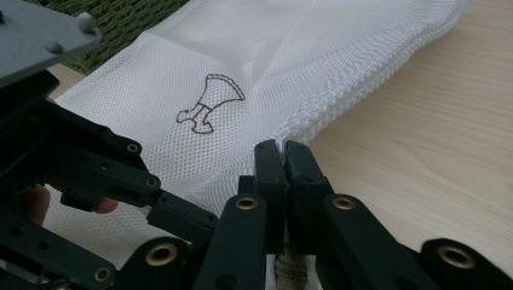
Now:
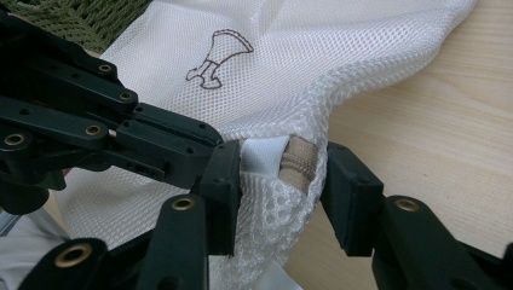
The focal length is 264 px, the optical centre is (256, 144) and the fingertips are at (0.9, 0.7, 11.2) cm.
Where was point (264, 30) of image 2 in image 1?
[256, 80]
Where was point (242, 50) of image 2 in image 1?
[235, 97]
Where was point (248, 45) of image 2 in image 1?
[241, 93]
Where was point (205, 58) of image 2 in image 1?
[197, 101]
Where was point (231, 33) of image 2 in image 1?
[225, 79]
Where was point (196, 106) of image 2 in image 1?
[187, 151]
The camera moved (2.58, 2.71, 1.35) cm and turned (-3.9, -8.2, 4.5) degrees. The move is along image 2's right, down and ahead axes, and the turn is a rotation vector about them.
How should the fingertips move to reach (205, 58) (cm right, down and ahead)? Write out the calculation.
Match in image 1: (197, 101)
Lens distortion: small
With the camera's turn undone = (197, 101) rotated by (3.9, 8.2, -4.5) degrees = (231, 87)
Disparity in y = 87 - 58 = 29 px
Pixels from centre = 87 - 144 = -57 px
Depth = (focal length × move down - pixels from centre × move ahead) / disparity = (264 × 2.71 - (-57) × 1.35) / 29 = (715.44 - (-76.95)) / 29 = 792.39 / 29 = 27.3 cm
Right of the camera = (x - centre x) × depth / focal length = (205 - 256) × 27.3 / 264 = -5.3 cm
Down from the camera = (y - centre y) × depth / focal length = (58 - 144) × 27.3 / 264 = -8.9 cm
Offset = (right, down, depth) - fingertips = (-5.3, -8.9, 27.3) - (0.9, 0.7, 11.2) = (-6.2, -9.6, 16.1) cm
Between the fingers? no
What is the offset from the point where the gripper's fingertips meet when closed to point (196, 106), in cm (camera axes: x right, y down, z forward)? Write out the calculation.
Match in image 1: (187, 151)
Lens distortion: small
With the camera's turn undone = (187, 151) rotated by (3.9, 8.2, -4.5) degrees = (226, 137)
Disparity in y = 137 - 106 = 31 px
Pixels from centre = 137 - 144 = -7 px
Depth = (focal length × move down - pixels from centre × move ahead) / disparity = (264 × 2.71 - (-7) × 1.35) / 31 = (715.44 - (-9.45)) / 31 = 724.89 / 31 = 23.4 cm
Right of the camera = (x - centre x) × depth / focal length = (196 - 256) × 23.4 / 264 = -5.3 cm
Down from the camera = (y - centre y) × depth / focal length = (106 - 144) × 23.4 / 264 = -3.4 cm
Offset = (right, down, depth) - fingertips = (-5.3, -3.4, 23.4) - (0.9, 0.7, 11.2) = (-6.2, -4.1, 12.2) cm
Between the fingers? no
